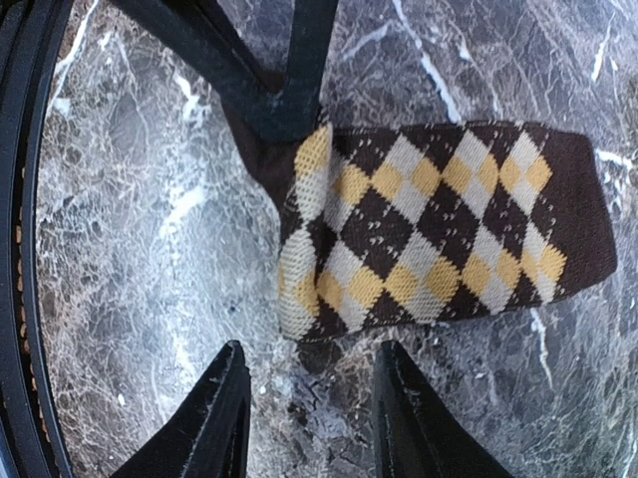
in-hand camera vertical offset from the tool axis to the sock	0.031 m up
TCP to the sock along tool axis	0.070 m
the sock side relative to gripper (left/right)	right
